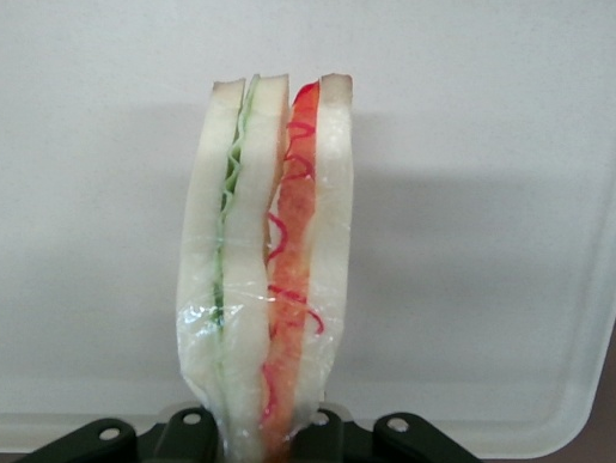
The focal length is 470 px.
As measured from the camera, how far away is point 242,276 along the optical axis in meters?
0.12

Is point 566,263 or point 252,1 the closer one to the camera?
point 252,1

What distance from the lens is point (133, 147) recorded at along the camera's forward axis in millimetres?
223

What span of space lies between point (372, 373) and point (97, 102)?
20.3 centimetres

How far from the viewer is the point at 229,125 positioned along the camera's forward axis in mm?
134

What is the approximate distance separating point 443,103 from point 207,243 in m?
0.15

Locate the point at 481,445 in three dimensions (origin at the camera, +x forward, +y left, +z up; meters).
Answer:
(0.281, -0.104, -0.129)

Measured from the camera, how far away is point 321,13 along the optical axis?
0.21 metres

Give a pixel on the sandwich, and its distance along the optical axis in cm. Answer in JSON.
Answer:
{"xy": [267, 263], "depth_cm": 11.8}

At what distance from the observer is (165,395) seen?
0.864 feet

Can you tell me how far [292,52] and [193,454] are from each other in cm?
17.4

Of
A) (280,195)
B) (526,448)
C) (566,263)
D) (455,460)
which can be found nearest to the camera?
(455,460)

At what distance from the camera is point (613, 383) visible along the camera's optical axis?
0.28m

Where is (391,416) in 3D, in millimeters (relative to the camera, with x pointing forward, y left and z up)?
(118, -21, -47)

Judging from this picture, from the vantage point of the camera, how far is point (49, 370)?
0.836ft

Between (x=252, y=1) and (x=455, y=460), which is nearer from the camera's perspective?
(x=455, y=460)

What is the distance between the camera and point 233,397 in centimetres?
11.1

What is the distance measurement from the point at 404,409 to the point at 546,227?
129 mm
